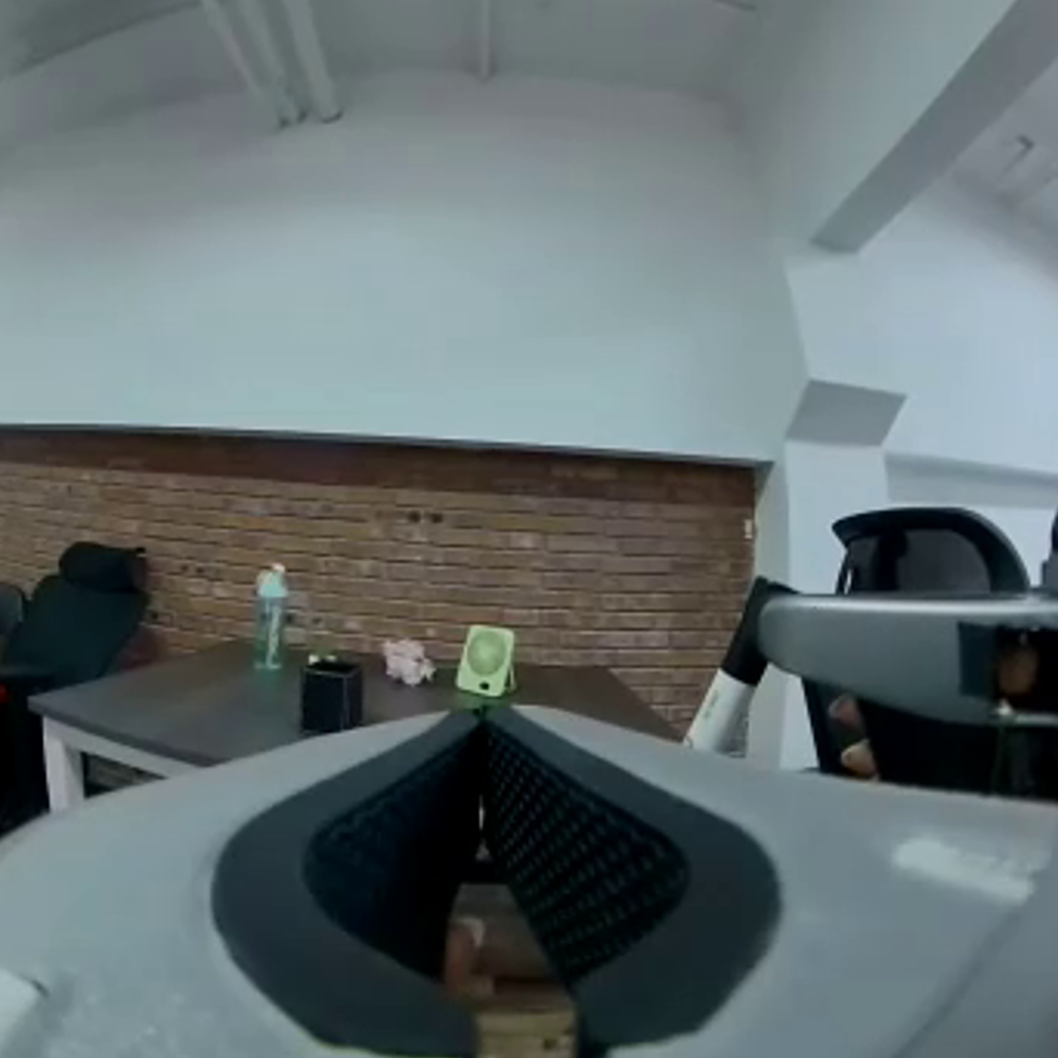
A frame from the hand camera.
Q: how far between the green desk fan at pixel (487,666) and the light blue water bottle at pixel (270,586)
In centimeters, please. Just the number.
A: 61.1
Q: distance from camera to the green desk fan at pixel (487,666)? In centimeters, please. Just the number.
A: 112.0
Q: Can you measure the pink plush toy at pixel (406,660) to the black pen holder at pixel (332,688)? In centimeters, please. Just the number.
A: 39.9
